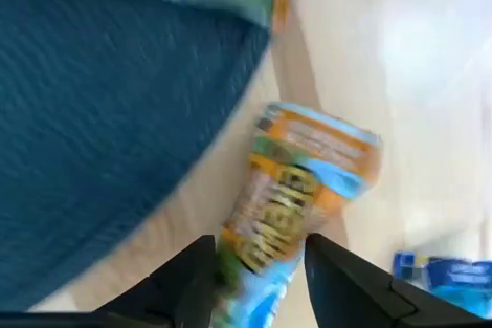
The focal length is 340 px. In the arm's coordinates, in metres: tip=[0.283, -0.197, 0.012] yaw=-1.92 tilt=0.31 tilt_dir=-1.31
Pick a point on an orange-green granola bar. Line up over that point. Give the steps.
Orange-green granola bar: pixel (297, 204)
Going straight down, the gripper lands at: (263, 251)
Offset right in the image: about 0.006 m
Offset up in the image: about 0.017 m
Image right, in the arm's axes = (cos(yaw), sin(yaw)) = (cos(-1.92), sin(-1.92)) = (-0.342, -0.940)
Image up, in the arm's axes = (-sin(yaw), cos(yaw)) = (0.940, -0.342)
Move = offset right * image right + offset up * image up = 0.006 * (-0.342, -0.940) + 0.017 * (0.940, -0.342) = (0.014, -0.011) m
New position = tip + move = (0.283, -0.197) + (0.014, -0.011) = (0.297, -0.208) m
Length of the move = sqrt(0.014^2 + (-0.011)^2) = 0.018 m
Already lined up (within 0.02 m)? 0.018 < 0.02, so yes
